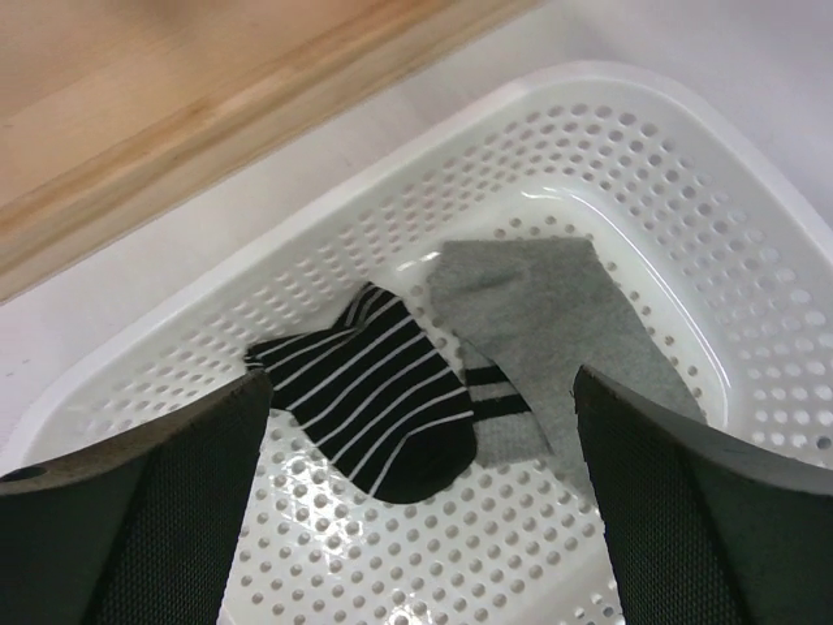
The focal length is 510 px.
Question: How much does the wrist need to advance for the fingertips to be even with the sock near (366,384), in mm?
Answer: 54 mm.

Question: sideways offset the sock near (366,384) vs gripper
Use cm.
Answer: Left by 2.7 cm.

